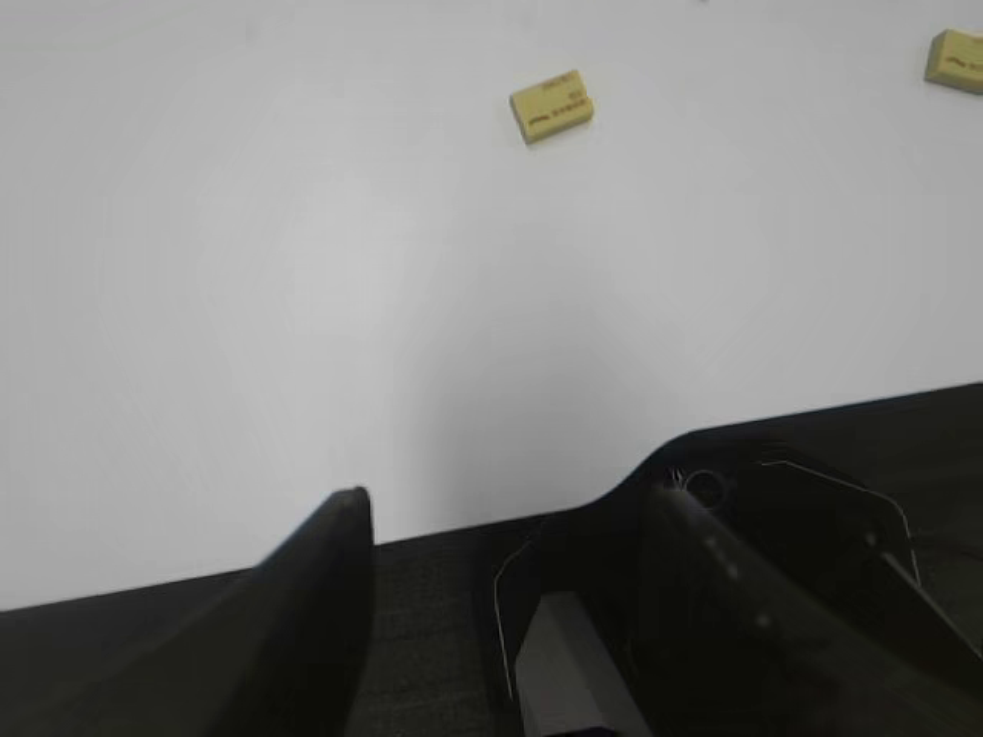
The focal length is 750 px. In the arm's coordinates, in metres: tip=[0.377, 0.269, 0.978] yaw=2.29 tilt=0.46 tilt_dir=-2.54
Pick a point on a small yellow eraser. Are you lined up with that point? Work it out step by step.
Small yellow eraser: at (957, 52)
Going straight down, the gripper lands at: (473, 465)
Gap right in the picture ≈ 0.216 m
Gap up in the picture ≈ 0.186 m
Picture right, in the arm's axes = (cos(yaw), sin(yaw)) = (cos(2.29), sin(2.29)) = (-0.659, 0.752)
Picture up, in the arm's axes = (-sin(yaw), cos(yaw)) = (-0.752, -0.659)
Move = gap right × picture right + gap up × picture up = 0.216 × (-0.659, 0.752) + 0.186 × (-0.752, -0.659) = (-0.282, 0.040) m
New position = tip + move = (0.377, 0.269) + (-0.282, 0.040) = (0.095, 0.309) m
Length of the move = √((-0.282)² + 0.040²) = 0.285 m
Lined up (within 0.02 m)? 0.285 ≥ 0.02, so no
